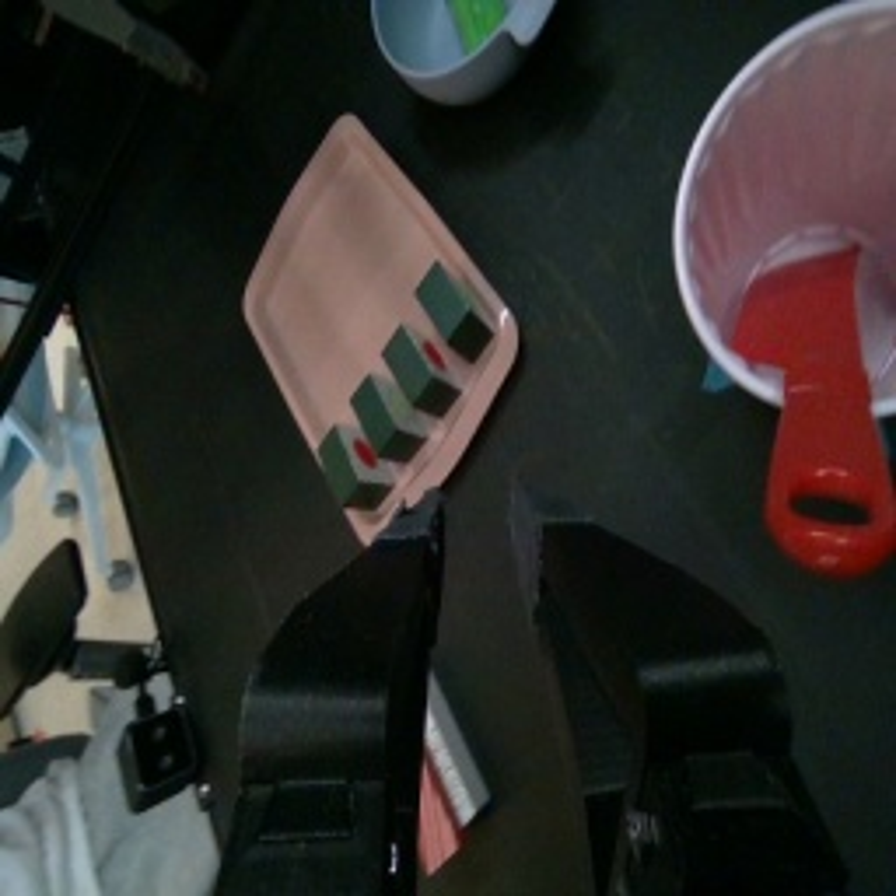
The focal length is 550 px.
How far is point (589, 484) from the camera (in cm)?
30.9
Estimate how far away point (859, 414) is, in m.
0.146
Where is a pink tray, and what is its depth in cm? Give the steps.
Location: (344, 264)
Edges: (280, 385), (459, 251)
Size in the image = √((459 − 280)² + (385 − 251)²) = 224 px
Real size ≈ 16.4 cm
Distance = focal length × real size / size in the image = 550 × 16.4 / 224 = 40.3 cm
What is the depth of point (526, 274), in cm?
34.2
